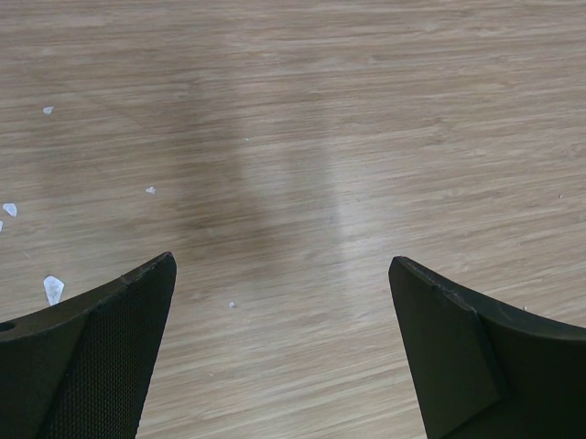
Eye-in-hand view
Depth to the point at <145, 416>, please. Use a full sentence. Along the camera's viewing axis, the point at <145, 416> is 20.2 cm out.
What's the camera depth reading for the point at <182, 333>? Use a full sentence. Judging by eye, the point at <182, 333> is 20.1 cm from the camera.
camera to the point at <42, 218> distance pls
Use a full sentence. The camera depth at the point at <42, 218> is 17.7 cm.
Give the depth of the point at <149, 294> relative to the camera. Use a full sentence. The range from the camera to the point at <149, 294> is 12.2 cm.
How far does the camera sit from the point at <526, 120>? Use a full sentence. The distance from the camera to the point at <526, 120> comes out to 23.3 cm.
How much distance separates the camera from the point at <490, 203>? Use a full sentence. Along the camera's viewing axis, the point at <490, 203> is 23.6 cm out.
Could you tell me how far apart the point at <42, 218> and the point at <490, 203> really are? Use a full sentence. The distance of the point at <42, 218> from the point at <490, 203> is about 26.2 cm.
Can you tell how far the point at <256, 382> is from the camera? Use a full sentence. Along the camera's viewing axis, the point at <256, 382> is 21.5 cm out.
